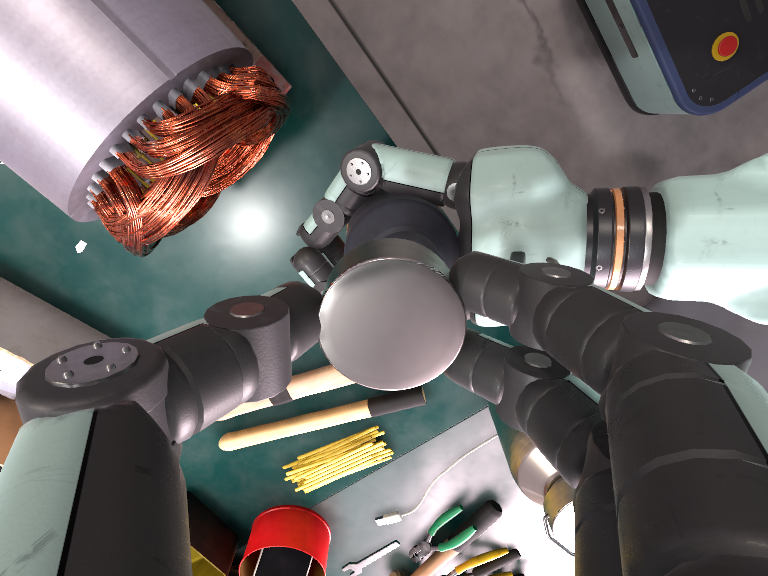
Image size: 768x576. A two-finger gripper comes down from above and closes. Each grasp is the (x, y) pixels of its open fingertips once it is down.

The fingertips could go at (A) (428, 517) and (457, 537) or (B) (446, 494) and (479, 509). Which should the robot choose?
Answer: A

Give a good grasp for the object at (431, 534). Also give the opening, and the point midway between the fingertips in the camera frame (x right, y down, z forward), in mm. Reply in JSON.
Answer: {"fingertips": [[428, 521], [479, 519]], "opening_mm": 68, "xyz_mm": [94, 312, 559]}

